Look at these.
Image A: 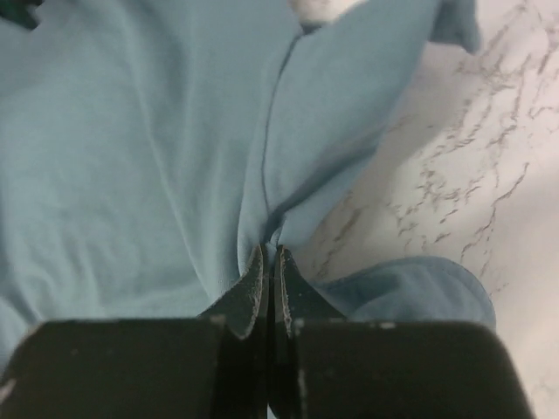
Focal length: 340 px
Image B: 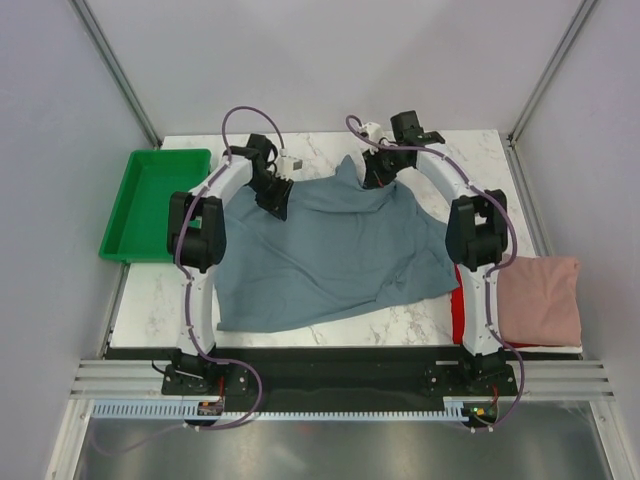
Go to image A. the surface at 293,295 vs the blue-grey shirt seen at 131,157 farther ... blue-grey shirt seen at 131,157
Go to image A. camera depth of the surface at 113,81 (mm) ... 248
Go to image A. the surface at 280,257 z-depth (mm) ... 131
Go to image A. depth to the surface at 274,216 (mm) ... 170
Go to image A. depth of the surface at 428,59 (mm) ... 200
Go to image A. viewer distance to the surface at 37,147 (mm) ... 270
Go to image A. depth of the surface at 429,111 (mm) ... 204
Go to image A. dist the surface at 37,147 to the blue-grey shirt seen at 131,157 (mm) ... 87
